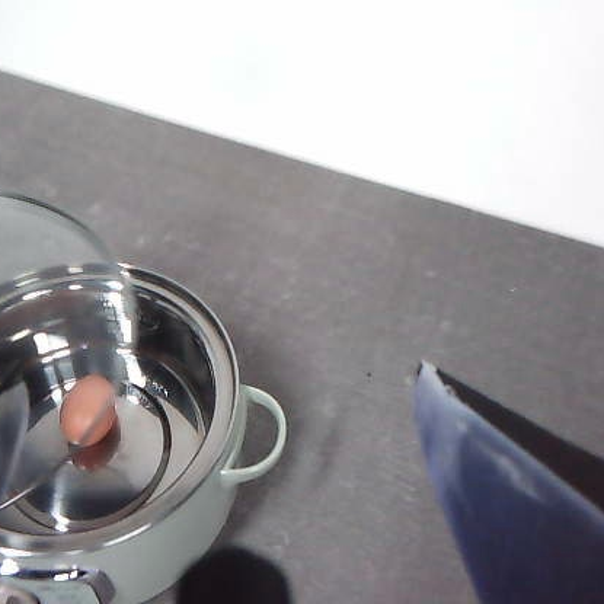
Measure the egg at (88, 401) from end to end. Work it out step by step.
Real size ≈ 5.3 cm
Endpoints: (88, 376), (88, 446)
Size in the image = 446 − 376 = 70 px
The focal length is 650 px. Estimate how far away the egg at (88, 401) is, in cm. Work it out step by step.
Distance = focal length × real size ÷ size in the image = 650 × 5.3 ÷ 70 = 49.2 cm
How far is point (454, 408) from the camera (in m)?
0.112
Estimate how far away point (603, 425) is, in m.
0.610
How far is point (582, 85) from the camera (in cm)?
66.4
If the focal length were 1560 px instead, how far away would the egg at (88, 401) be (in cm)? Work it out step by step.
Distance = focal length × real size ÷ size in the image = 1560 × 5.3 ÷ 70 = 118.1 cm
